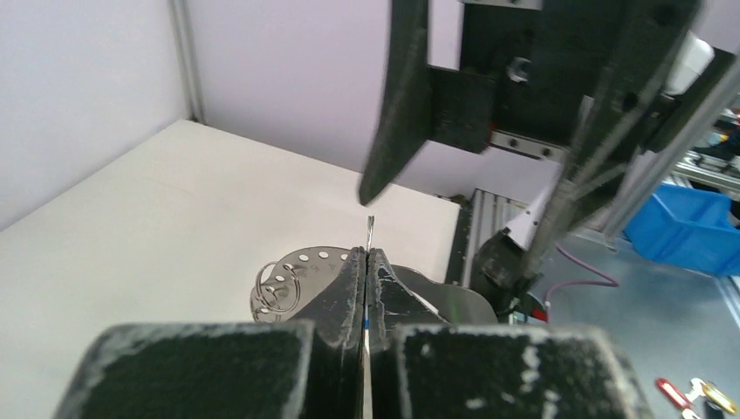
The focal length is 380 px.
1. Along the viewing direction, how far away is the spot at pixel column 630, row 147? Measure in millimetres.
175 mm
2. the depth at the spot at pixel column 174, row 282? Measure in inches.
22.9 in
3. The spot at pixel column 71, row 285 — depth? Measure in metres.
0.551 m
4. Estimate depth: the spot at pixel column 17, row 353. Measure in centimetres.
47.2 cm
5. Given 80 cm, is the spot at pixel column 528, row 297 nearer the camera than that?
Yes
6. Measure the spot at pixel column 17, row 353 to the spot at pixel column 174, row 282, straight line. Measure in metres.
0.192 m
